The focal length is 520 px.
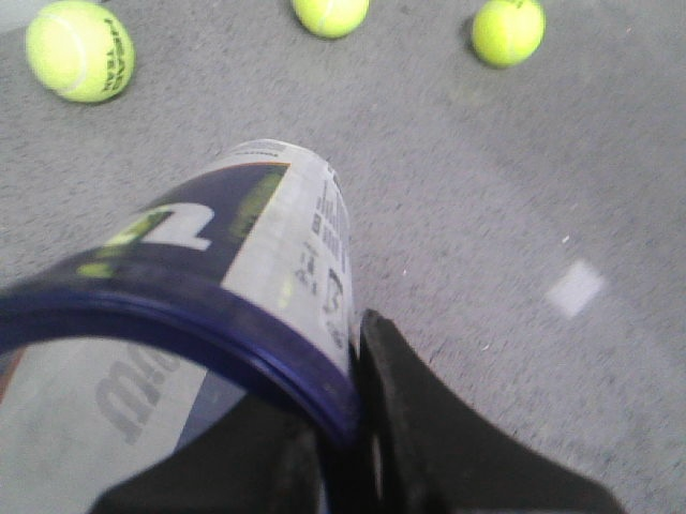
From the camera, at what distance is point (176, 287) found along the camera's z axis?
3.37 inches

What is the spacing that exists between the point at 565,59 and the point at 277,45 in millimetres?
320

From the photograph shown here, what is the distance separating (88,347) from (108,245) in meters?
0.047

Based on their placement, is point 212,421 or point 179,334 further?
point 212,421

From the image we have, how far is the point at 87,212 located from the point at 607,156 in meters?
0.471

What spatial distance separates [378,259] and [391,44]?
0.227 metres

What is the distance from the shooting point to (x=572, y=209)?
483mm

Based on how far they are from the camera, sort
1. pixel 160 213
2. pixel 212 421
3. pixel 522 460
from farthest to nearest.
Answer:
pixel 212 421
pixel 160 213
pixel 522 460

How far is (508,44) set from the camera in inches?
19.57

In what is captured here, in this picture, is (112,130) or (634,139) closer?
(112,130)

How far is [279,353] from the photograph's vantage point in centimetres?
8.4

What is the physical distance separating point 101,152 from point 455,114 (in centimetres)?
30.4

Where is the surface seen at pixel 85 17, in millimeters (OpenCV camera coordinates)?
(-166, -139, 341)

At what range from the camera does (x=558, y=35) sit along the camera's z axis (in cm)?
59.1

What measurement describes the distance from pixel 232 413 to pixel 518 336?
0.365 meters

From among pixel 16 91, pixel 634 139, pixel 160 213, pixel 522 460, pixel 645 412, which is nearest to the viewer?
pixel 522 460

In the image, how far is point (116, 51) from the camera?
1.158 ft

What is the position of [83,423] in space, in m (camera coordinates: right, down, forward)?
(-0.071, 0.052, 0.144)

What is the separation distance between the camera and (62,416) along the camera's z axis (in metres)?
0.143

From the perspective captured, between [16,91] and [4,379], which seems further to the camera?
[16,91]

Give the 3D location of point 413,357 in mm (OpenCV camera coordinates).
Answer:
(13, 23, 98)

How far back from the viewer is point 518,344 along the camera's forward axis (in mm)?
407

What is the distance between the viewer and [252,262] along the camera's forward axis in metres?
0.102
